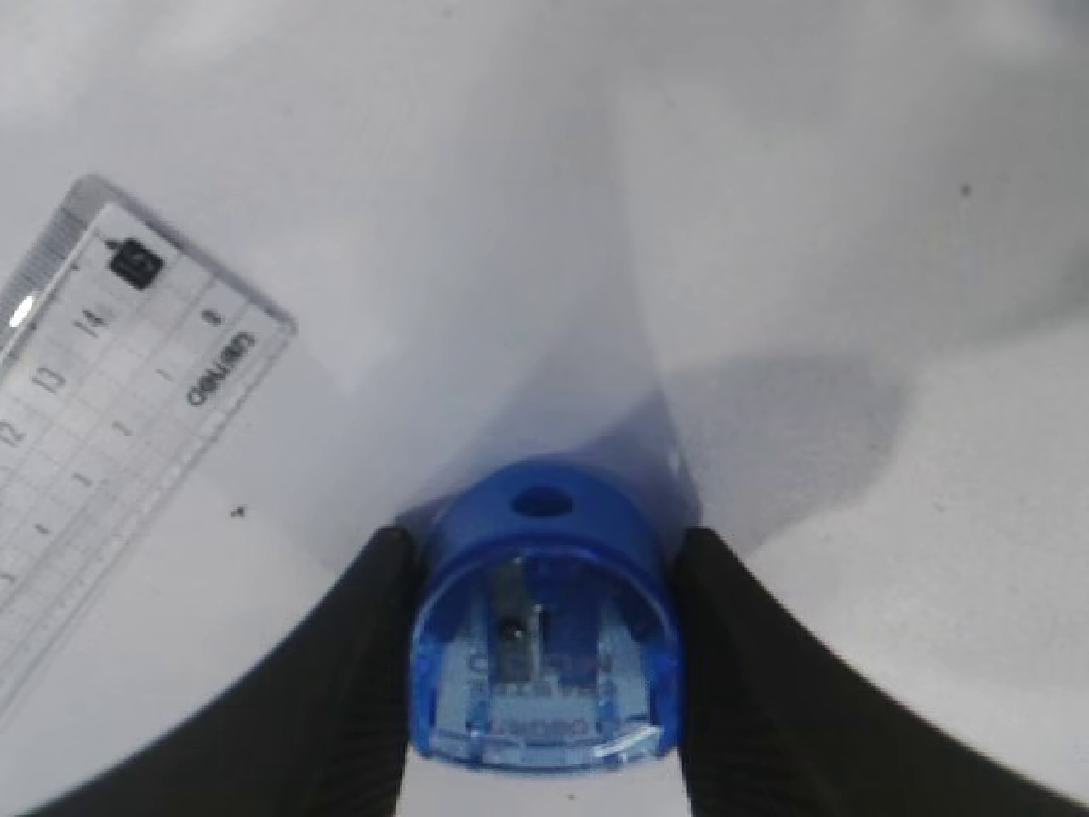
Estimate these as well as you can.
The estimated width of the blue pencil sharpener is 3.2 cm.
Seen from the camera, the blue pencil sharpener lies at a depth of 10.3 cm.
